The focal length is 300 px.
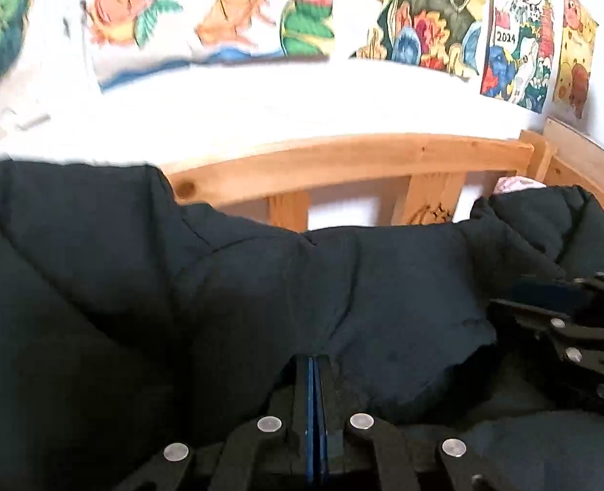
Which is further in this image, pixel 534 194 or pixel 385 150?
pixel 385 150

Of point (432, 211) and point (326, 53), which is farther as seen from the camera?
point (432, 211)

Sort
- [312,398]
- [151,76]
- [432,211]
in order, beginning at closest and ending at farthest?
[312,398], [151,76], [432,211]

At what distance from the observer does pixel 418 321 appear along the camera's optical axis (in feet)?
0.402

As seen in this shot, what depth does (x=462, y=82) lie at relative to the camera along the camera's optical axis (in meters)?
0.367

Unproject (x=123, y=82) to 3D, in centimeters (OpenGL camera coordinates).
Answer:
(-17.9, 17.4, -23.1)

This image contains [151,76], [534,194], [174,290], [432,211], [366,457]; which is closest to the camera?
[366,457]

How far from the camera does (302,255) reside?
0.137 meters

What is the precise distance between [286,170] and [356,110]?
138mm

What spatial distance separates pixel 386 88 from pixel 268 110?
15.8cm

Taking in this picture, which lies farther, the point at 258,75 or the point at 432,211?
the point at 432,211

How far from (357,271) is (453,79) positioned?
40.6 cm

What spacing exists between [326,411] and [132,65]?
12.95 inches

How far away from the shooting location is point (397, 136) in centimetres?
32.9

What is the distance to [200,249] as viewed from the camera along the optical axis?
0.422 feet

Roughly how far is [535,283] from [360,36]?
320mm

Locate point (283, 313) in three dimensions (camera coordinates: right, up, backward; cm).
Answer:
(-0.7, -2.7, -11.5)

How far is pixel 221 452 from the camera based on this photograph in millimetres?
62

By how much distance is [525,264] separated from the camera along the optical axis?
0.503ft

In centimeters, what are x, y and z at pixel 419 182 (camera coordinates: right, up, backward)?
(15.3, 8.7, -37.0)

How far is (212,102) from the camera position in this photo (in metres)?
0.287

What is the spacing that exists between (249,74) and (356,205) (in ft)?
0.757

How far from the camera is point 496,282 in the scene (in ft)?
0.473
